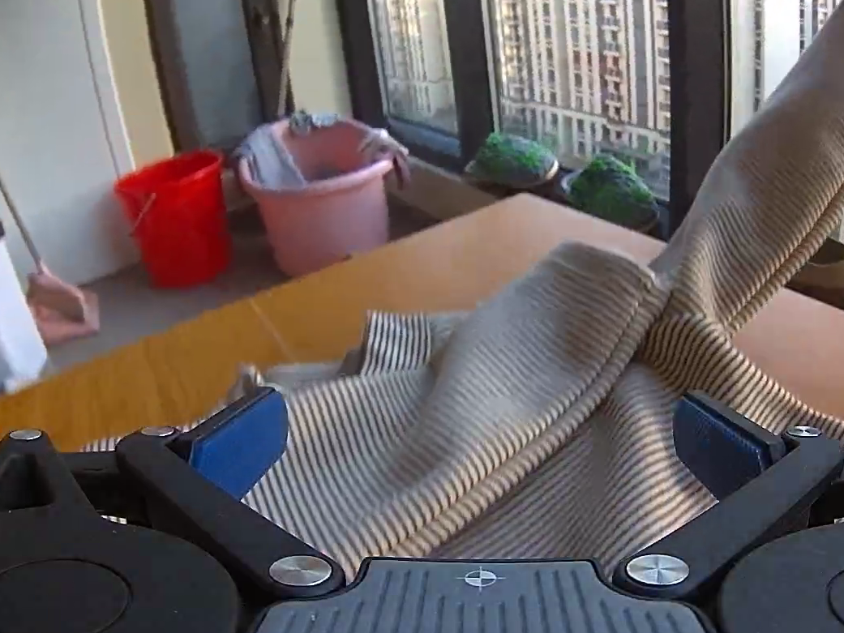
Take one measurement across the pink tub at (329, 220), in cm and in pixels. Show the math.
Real size ≈ 36.6 cm
Opposite edges: (259, 211), (390, 159)
Apparent size = √((390 − 259)² + (211 − 159)²) = 141 px
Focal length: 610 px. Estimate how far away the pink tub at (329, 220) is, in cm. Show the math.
Depth = focal length × real size ÷ apparent size = 610 × 36.6 ÷ 141 = 158.3 cm
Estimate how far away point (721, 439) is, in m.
0.10
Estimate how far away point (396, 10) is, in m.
1.77
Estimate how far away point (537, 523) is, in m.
0.21
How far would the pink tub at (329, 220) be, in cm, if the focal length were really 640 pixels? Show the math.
Depth = focal length × real size ÷ apparent size = 640 × 36.6 ÷ 141 = 166.1 cm
